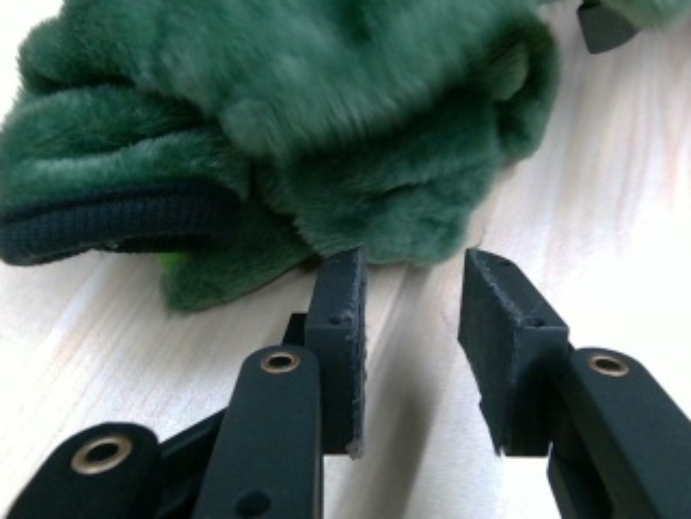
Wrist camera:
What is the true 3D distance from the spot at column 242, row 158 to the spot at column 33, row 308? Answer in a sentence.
The vector from the spot at column 242, row 158 to the spot at column 33, row 308 has a length of 7.8 cm.
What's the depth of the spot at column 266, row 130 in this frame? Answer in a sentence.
The distance between the lens and the spot at column 266, row 130 is 10.4 cm.
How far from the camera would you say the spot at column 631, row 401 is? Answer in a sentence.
From where the picture was taken, the spot at column 631, row 401 is about 6.0 cm away.
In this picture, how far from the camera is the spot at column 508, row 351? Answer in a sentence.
In this image, the depth of the spot at column 508, row 351 is roughly 7.4 cm.
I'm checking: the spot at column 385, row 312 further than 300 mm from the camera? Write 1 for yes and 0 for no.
0
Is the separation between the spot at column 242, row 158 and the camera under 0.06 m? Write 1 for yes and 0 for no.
0
